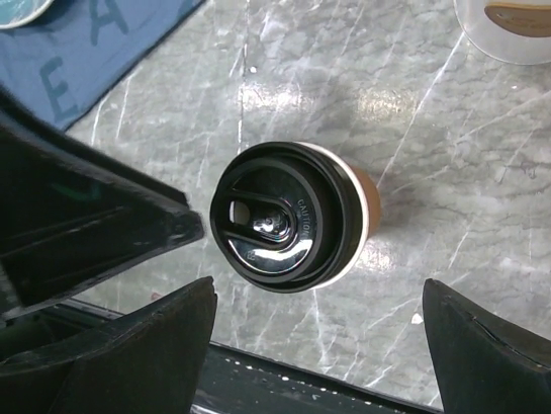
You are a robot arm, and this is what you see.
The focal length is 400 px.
gripper advance needed to reach the black lid (m) = 0.070
the black lid left/right of gripper = left
